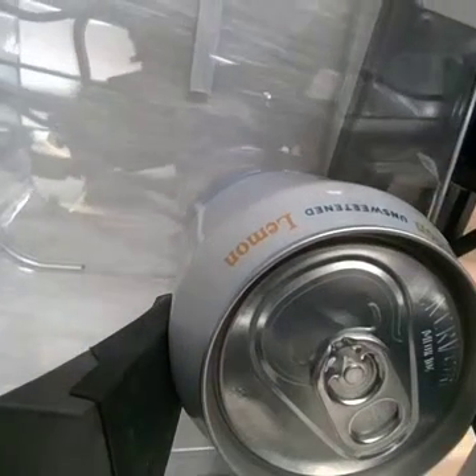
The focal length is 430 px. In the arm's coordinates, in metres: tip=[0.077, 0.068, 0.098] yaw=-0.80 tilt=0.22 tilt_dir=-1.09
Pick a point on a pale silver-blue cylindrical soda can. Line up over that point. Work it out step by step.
Pale silver-blue cylindrical soda can: at (324, 332)
Spot straight below the gripper: (321, 311)
Error right in the image ≈ -0.007 m
Error up in the image ≈ 0.011 m (measured parallel to the ground, though from here the point appears below the landing spot)
Image right, in the arm's axes = (cos(yaw), sin(yaw)) = (cos(-0.80), sin(-0.80)) = (0.697, -0.717)
Image up, in the arm's axes = (-sin(yaw), cos(yaw)) = (0.717, 0.697)
Move = error right * image right + error up * image up = -0.007 * (0.697, -0.717) + 0.011 * (0.717, 0.697) = (0.003, 0.013) m
Target = tip + move = (0.077, 0.068) + (0.003, 0.013) = (0.080, 0.081) m
Length of the move = sqrt(0.003^2 + 0.013^2) = 0.013 m
Already lined up (within 0.02 m)? 0.013 < 0.02, so yes
